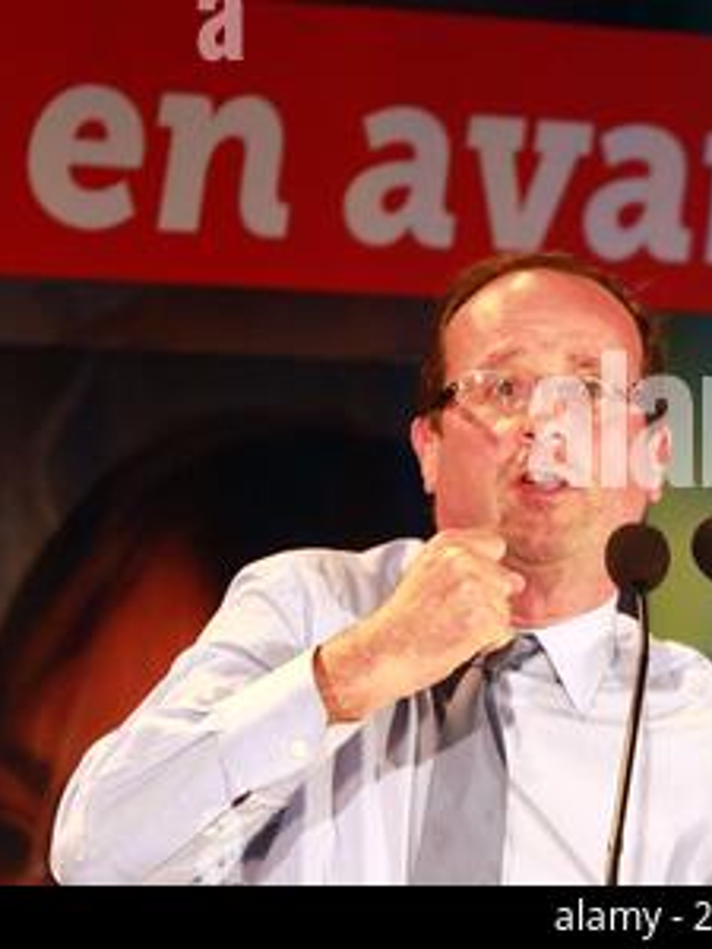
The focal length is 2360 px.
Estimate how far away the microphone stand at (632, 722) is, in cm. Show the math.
Endpoints: (645, 593), (616, 885)
True size ≈ 29.7 cm
Size in the image = √((645 - 616)² + (885 - 593)²) = 293 px
Distance from the camera = focal length × true size / size in the image = 2360 × 29.7 / 293 = 239.2 cm
